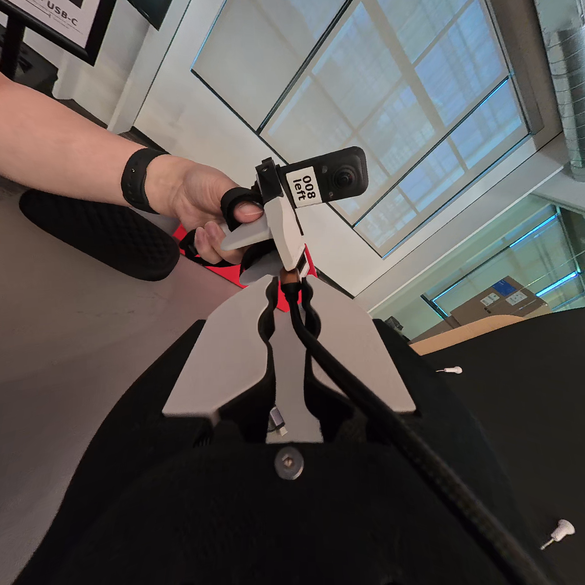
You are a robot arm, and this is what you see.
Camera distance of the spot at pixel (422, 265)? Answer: 3.210 meters
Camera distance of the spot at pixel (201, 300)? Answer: 0.406 meters
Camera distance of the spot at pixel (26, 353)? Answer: 0.214 meters
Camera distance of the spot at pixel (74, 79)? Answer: 1.848 meters
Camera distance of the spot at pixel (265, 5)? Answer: 1.961 meters
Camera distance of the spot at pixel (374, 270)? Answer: 3.586 meters
